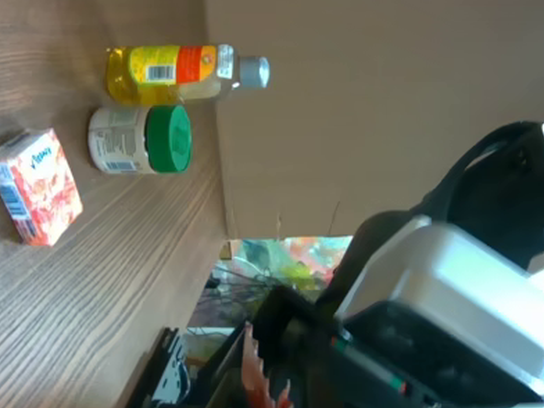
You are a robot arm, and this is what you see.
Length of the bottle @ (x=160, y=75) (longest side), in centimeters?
About 17 centimeters, I think.
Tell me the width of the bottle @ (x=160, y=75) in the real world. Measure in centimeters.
It measures about 5 centimeters.
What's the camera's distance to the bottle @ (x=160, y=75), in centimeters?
It's 45 centimeters away.
